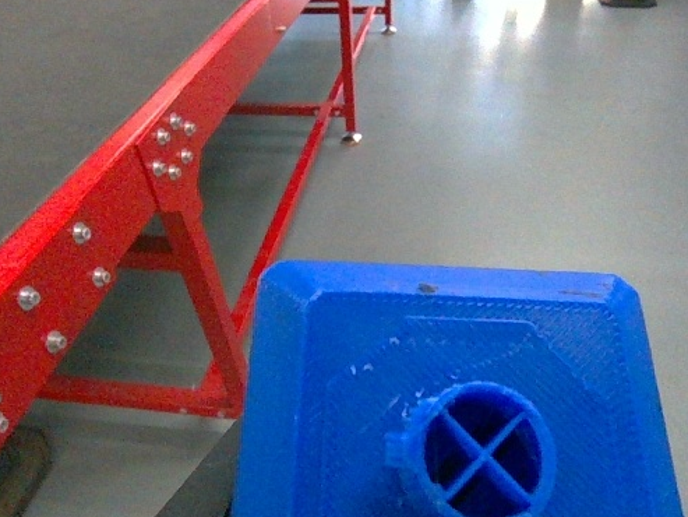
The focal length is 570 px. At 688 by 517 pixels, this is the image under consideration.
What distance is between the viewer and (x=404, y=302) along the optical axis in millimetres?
66

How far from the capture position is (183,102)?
78.5 centimetres

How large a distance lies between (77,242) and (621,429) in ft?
1.887

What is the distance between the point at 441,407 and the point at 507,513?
0.014m

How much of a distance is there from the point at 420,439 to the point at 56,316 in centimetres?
53.9

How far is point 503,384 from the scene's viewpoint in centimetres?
6.3

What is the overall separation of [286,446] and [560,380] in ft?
0.105

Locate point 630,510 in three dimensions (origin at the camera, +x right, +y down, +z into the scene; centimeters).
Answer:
(3.2, 2.8, 6.1)

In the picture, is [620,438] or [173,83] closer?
[620,438]

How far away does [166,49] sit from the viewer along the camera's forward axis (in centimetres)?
91.0

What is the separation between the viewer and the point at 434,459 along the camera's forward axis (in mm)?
64

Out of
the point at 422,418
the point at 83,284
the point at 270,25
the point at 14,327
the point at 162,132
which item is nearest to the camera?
the point at 422,418

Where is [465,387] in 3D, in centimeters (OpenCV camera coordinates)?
(1.4, 1.5, 6.2)

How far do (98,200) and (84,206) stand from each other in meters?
0.028

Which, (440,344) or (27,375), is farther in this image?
(27,375)

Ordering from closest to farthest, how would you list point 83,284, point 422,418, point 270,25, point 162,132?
1. point 422,418
2. point 83,284
3. point 162,132
4. point 270,25

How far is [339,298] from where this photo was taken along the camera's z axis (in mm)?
65

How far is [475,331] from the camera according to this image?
65 mm

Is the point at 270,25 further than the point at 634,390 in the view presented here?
Yes

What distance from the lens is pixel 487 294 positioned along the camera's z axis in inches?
2.64

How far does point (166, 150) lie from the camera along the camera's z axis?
0.736 m

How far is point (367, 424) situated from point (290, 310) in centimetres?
1.5

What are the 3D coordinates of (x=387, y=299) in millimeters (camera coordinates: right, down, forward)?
(5, 5, 66)
